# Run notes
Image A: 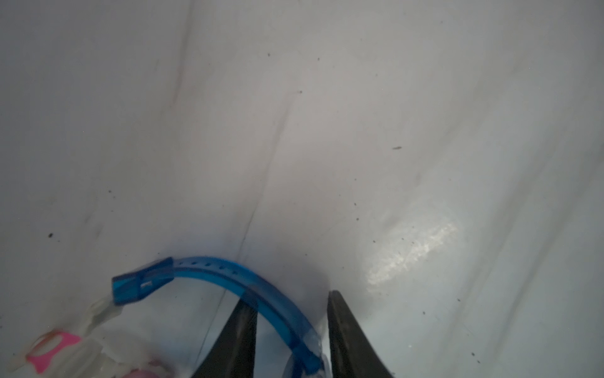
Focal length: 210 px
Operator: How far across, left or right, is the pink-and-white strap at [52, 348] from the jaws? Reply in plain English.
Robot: Taken left-right from the claw, the pink-and-white strap at [52, 348] is located 11.7 cm to the left.
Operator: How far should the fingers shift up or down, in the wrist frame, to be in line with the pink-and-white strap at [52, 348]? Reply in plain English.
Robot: In tool coordinates, the vertical delta from the gripper's pointing axis to the pink-and-white strap at [52, 348] is 2.2 cm down.
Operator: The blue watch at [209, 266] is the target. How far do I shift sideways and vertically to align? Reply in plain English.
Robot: Centering the claw on the blue watch at [209, 266] means moving it 4.0 cm to the left and 1.6 cm up.
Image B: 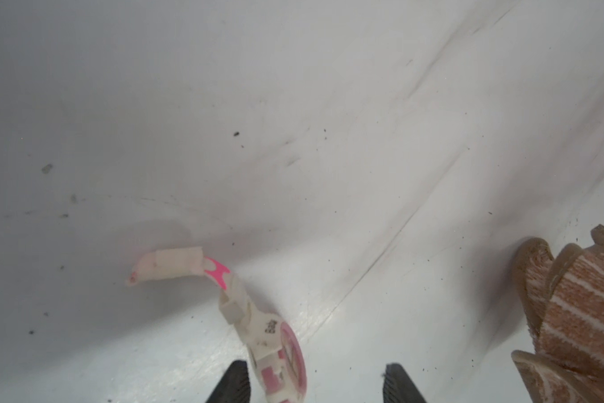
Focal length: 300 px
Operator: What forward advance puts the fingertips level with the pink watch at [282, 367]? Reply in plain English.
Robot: Measured along the approach axis, the fingertips are short of the pink watch at [282, 367] by 0.9 cm.
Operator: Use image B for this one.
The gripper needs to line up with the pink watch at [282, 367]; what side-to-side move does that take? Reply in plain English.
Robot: Taken left-right from the claw, the pink watch at [282, 367] is located 1.6 cm to the left.
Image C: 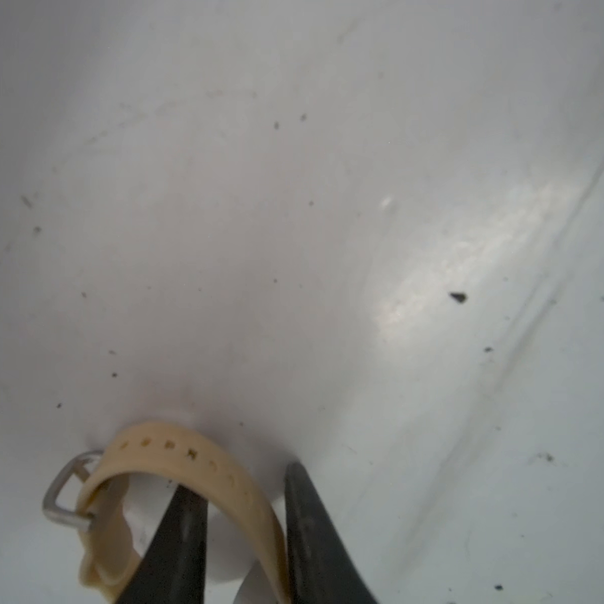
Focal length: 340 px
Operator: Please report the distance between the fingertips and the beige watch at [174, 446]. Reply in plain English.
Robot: The gap from the gripper tips to the beige watch at [174, 446] is around 2.8 cm.
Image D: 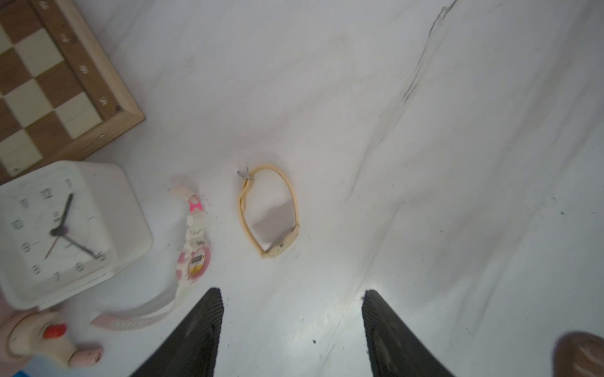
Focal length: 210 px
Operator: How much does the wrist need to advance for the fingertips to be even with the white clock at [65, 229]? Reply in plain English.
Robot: For the fingertips to be even with the white clock at [65, 229], the arm must advance 6.2 cm.
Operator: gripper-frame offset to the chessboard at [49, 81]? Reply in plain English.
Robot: Getting the fingertips onto the chessboard at [49, 81] requires moving 18.8 cm to the left, 8.1 cm up and 11.2 cm forward.
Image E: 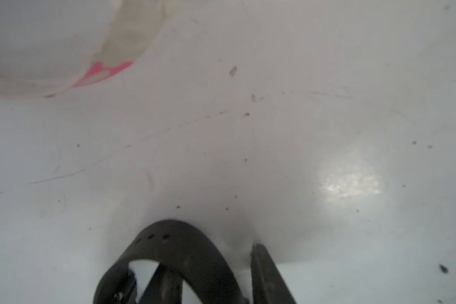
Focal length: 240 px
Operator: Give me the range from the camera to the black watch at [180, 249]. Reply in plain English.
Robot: In camera coordinates, the black watch at [180, 249] has a depth of 8.5 cm.
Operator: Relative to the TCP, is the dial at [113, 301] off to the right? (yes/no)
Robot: no
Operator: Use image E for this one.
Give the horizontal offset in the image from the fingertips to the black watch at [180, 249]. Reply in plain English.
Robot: Seen from the wrist camera, the black watch at [180, 249] is offset from the fingertips by 1.5 cm to the left.
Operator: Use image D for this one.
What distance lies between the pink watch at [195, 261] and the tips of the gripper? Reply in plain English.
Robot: Measured from the fingertips, the pink watch at [195, 261] is 12.0 cm away.
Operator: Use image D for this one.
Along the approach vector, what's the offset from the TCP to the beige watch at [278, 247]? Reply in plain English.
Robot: In the gripper's forward direction, the gap from the tips to the beige watch at [278, 247] measures 8.4 cm.
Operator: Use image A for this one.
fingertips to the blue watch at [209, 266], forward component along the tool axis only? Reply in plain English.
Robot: The fingertips would come level with the blue watch at [209, 266] after a forward move of 0.6 cm.
